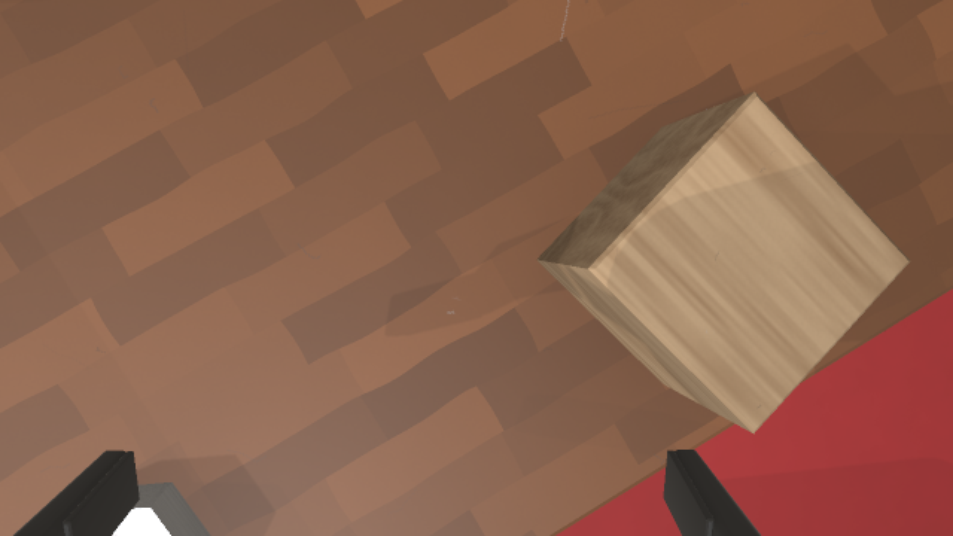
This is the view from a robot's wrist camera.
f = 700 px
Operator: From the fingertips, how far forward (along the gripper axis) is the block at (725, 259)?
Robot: 2.3 cm
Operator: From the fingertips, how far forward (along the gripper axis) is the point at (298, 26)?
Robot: 7.4 cm
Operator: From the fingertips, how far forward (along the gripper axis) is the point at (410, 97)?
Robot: 7.4 cm
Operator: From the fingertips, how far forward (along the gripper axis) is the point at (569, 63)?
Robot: 8.0 cm
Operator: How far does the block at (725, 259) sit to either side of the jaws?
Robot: right by 6.5 cm
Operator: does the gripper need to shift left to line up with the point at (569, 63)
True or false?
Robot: false
